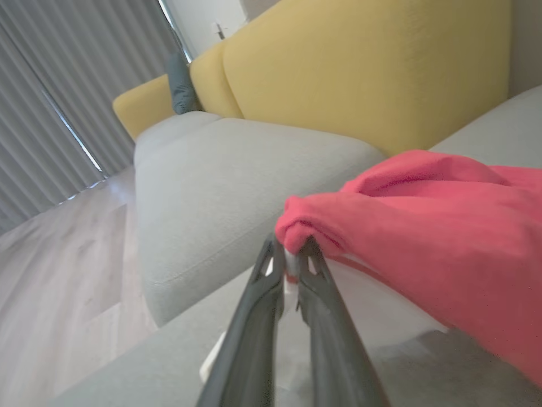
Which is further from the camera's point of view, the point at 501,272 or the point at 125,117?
the point at 125,117

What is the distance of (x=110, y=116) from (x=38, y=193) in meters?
1.144

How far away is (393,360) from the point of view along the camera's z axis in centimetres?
17.8

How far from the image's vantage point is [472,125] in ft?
1.443

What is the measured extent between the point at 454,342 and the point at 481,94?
1.912 feet

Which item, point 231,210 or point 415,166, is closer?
point 415,166

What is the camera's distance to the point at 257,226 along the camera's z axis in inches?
19.62

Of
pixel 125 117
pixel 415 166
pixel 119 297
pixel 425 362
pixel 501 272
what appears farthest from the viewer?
pixel 125 117

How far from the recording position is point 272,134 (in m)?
0.834

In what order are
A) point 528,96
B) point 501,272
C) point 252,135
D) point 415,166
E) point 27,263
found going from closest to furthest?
point 501,272 < point 415,166 < point 528,96 < point 252,135 < point 27,263

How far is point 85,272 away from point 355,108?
1.491m

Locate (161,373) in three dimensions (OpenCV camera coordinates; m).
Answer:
(-0.105, 0.163, 0.260)

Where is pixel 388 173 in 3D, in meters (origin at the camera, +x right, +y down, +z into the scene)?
(0.106, -0.027, 0.242)

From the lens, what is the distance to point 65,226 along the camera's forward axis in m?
2.284

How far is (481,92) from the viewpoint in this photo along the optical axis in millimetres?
540

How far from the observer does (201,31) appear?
93.97 inches

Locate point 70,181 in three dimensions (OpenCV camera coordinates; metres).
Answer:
(-2.231, -0.247, 3.184)

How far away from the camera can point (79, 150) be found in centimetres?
314.4

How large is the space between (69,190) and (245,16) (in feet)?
9.215

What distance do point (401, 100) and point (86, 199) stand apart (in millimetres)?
3119

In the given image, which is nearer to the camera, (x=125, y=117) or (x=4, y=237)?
(x=125, y=117)

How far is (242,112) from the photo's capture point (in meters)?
1.511

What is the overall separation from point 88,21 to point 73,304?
297.7 cm
